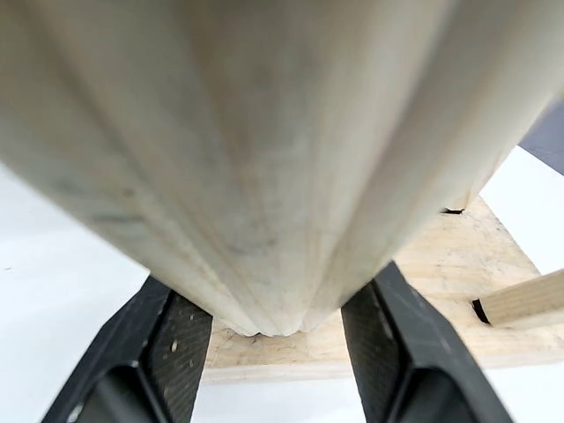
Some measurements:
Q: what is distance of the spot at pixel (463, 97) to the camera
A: 0.045 meters.
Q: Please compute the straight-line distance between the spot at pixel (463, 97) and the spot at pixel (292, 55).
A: 0.029 meters.
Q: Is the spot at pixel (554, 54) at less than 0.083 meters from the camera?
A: Yes.
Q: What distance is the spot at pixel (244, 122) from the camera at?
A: 0.046 meters.
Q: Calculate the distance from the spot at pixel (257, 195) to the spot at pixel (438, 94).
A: 0.035 meters.
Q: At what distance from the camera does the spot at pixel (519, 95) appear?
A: 0.046 meters.
